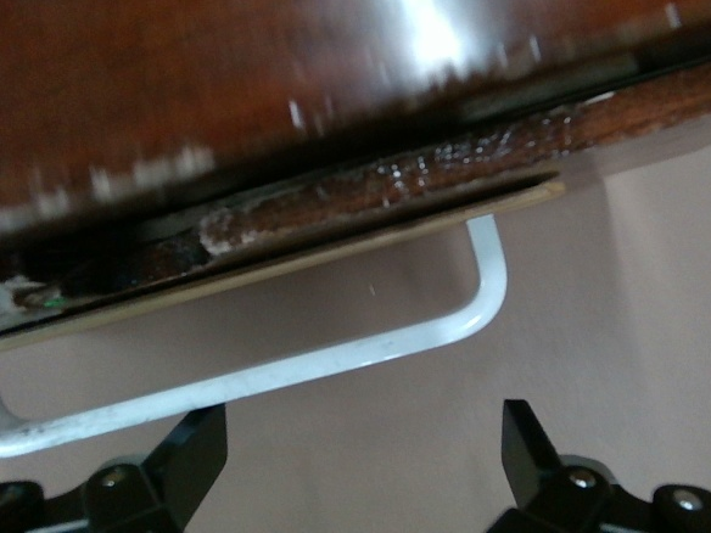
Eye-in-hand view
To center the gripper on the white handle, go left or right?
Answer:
left
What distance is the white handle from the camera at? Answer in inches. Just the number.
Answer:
5.0
